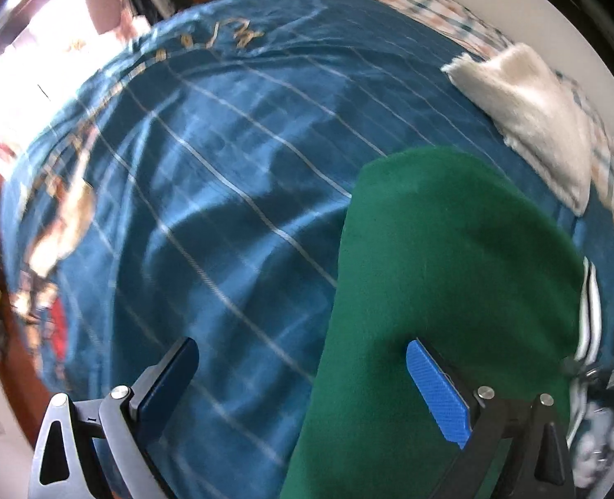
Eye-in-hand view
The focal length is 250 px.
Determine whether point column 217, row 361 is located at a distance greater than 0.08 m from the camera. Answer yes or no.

Yes.

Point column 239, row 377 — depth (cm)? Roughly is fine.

Approximately 17 cm.

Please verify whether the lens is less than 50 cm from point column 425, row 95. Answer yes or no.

Yes.

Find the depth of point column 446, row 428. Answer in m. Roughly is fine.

Looks like 0.06 m.

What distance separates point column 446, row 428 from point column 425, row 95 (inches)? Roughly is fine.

Close to 14 in.

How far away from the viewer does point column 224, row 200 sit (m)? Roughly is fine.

Approximately 0.20 m.

